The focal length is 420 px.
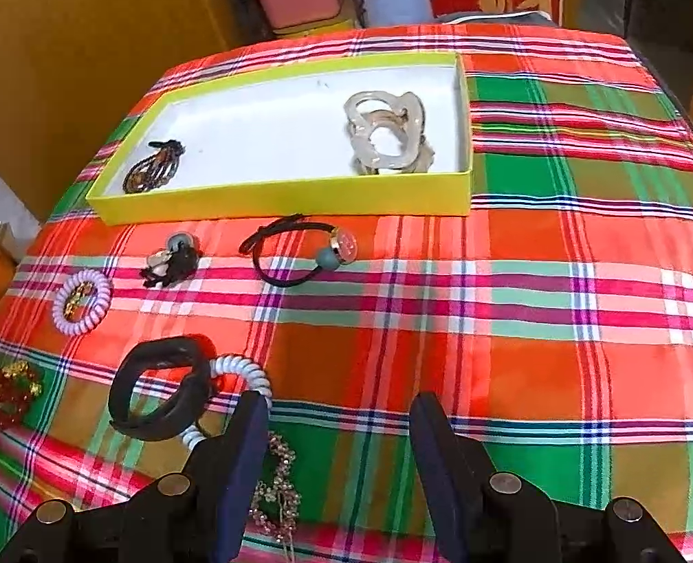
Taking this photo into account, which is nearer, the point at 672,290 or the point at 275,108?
the point at 672,290

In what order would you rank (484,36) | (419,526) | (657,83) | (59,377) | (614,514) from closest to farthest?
(614,514) < (419,526) < (59,377) < (657,83) < (484,36)

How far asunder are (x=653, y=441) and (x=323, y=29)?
3.420 feet

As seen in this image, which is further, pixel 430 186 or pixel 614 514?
pixel 430 186

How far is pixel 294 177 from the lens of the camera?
0.285m

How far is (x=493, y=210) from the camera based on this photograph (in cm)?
23.6

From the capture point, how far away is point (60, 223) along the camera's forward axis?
0.331 m

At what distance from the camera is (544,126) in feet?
0.902

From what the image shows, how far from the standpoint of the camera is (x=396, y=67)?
0.313 metres

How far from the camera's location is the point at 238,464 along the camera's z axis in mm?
83

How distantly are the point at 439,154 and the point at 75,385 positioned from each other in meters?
0.284

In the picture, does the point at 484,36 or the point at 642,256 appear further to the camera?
the point at 484,36

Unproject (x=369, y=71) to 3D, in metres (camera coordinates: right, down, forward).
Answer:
(0.020, -0.174, 0.321)

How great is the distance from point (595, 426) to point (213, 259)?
0.233 metres

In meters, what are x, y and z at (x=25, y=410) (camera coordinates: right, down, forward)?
(-0.219, 0.086, 0.218)

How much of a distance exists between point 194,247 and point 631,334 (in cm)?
26.0

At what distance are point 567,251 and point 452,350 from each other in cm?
8.9

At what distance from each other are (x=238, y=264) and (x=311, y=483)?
137mm

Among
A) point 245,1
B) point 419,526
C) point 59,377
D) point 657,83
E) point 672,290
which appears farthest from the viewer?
point 245,1

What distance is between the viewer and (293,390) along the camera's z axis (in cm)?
19.7

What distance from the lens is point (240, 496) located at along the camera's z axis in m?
0.080

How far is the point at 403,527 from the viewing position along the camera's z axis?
0.151 meters

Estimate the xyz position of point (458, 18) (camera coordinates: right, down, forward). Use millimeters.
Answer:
(271, -633, 851)
